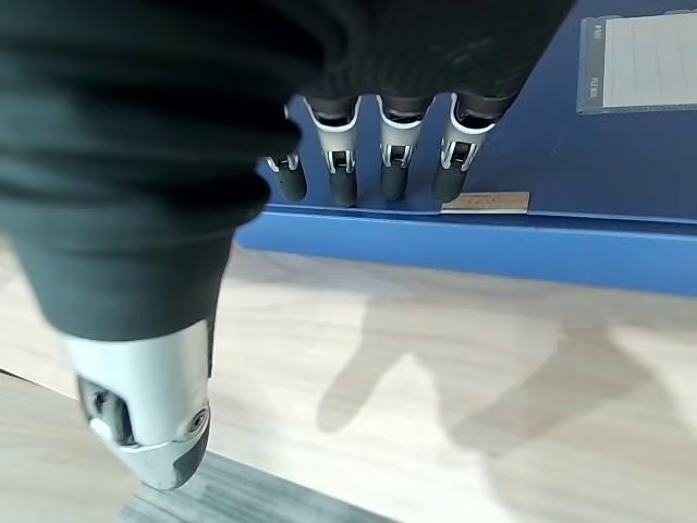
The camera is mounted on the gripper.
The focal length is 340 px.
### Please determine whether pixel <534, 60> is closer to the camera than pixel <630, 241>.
yes

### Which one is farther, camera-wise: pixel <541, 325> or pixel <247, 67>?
pixel <541, 325>

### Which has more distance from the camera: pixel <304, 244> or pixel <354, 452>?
pixel <304, 244>

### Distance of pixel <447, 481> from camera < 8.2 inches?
yes

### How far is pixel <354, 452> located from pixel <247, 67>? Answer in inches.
6.5 inches

